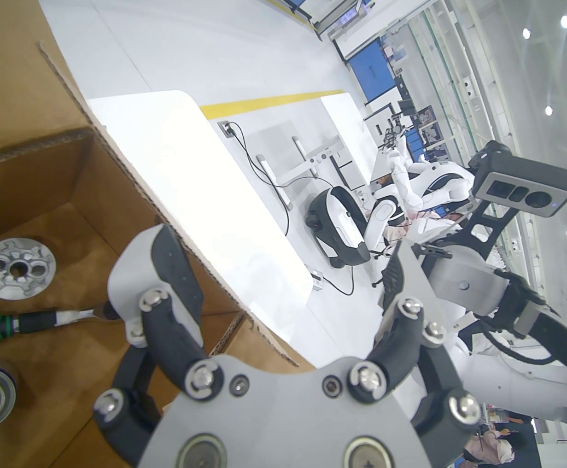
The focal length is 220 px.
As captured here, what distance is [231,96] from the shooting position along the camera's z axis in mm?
1702

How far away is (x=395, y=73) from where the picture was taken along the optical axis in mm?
5148

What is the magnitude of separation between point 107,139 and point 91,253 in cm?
17.2

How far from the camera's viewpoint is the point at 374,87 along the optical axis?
5.359 meters

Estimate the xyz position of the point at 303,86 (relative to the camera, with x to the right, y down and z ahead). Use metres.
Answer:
(0.268, -2.005, 2.913)

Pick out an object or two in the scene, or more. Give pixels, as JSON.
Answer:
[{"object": "metal disc", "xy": [17, 270]}]

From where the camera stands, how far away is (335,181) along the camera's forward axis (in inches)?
108.08

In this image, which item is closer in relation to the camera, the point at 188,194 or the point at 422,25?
the point at 188,194

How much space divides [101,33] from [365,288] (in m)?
2.868

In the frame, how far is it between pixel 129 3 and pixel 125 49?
1.428ft

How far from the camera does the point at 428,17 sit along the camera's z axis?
4.334m

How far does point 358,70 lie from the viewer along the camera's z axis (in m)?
5.299

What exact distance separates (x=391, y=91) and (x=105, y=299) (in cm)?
676.2

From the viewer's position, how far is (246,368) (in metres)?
0.062

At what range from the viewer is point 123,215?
241mm

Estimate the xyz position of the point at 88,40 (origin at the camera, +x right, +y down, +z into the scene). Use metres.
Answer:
(-0.950, -0.937, 0.957)

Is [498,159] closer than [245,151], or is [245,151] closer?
[498,159]
